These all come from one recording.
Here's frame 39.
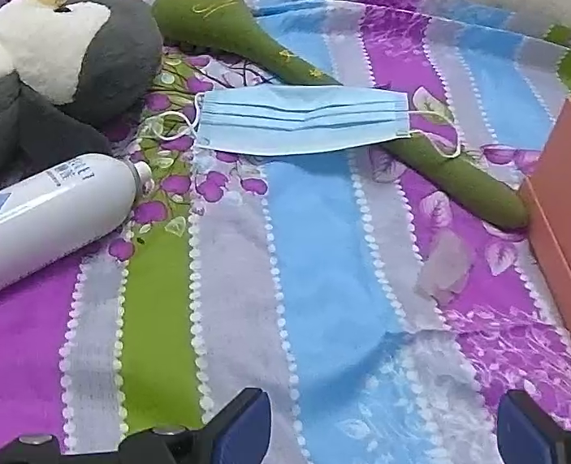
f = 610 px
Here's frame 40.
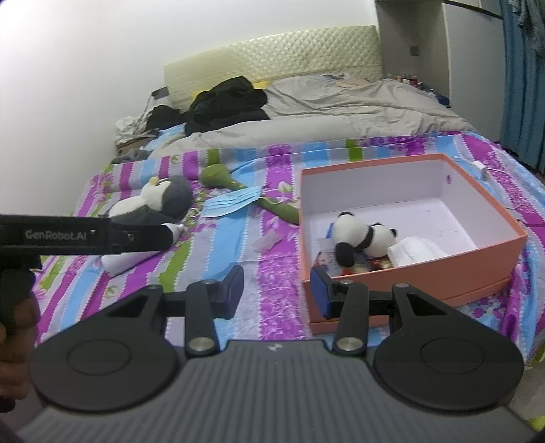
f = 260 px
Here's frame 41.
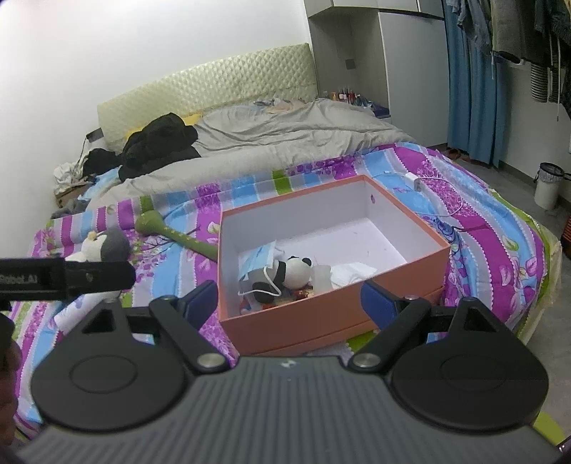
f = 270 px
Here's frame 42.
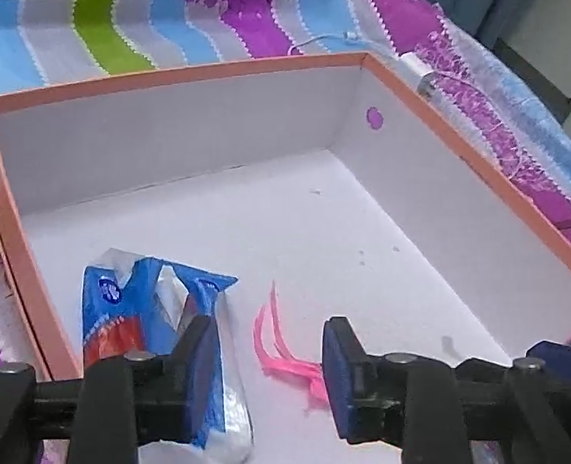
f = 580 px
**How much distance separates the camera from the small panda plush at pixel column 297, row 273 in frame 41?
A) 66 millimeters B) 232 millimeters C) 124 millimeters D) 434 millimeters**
D)

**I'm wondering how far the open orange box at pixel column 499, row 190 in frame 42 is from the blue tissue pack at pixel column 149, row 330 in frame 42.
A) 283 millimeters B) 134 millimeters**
A)

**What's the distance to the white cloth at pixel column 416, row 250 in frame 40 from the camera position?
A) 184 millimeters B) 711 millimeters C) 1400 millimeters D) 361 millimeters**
D)

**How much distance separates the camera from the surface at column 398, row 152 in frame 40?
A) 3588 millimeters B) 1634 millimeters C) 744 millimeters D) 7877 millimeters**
C)

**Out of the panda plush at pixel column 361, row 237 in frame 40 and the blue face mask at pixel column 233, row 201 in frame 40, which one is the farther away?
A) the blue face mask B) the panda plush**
A)

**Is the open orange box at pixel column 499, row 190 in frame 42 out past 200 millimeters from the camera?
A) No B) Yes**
B)

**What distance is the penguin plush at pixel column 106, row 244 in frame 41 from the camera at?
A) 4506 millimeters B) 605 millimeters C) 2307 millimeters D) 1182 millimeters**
B)

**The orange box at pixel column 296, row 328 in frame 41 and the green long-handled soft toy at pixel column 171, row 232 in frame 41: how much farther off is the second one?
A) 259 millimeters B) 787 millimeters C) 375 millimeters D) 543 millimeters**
C)

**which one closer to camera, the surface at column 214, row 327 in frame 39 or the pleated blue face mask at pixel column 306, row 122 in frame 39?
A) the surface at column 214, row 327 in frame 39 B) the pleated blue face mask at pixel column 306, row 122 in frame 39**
A)

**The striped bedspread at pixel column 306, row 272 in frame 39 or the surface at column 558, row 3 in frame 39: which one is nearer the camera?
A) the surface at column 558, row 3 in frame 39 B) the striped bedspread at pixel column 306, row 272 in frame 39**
B)

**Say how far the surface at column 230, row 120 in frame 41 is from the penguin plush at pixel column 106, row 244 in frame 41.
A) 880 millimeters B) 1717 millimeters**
A)

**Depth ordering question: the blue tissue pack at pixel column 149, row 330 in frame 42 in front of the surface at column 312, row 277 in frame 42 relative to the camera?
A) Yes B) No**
A)

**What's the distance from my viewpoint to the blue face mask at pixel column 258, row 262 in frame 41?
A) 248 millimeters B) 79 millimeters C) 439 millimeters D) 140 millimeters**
C)

